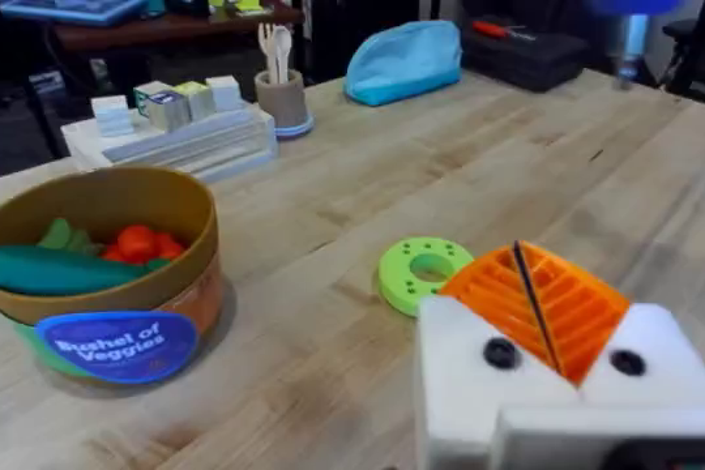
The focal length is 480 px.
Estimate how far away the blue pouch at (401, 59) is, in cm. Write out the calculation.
True span ≈ 10.0 cm
Edge pixels: (393, 27), (411, 95)
Span in pixels = sqrt((411 - 393)^2 + (95 - 27)^2) = 70 px
Depth = focal length * true span / span in pixels = 480 * 10.0 / 70 = 68.6 cm
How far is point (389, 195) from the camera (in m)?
0.522
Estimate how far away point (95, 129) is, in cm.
48.5
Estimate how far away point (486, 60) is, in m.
0.829
